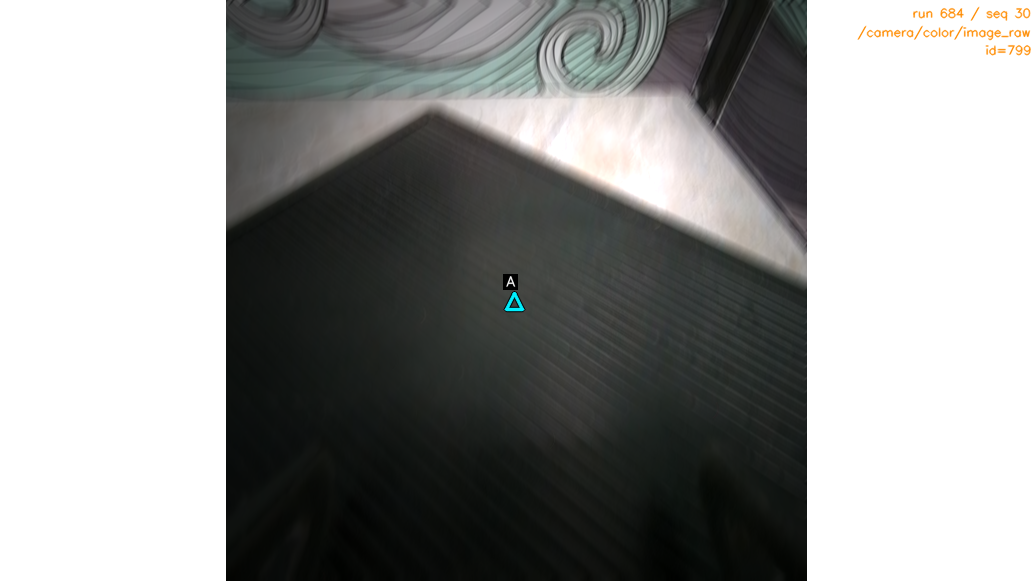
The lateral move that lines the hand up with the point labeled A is 0.2 cm to the right.
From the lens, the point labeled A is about 15.8 cm away.
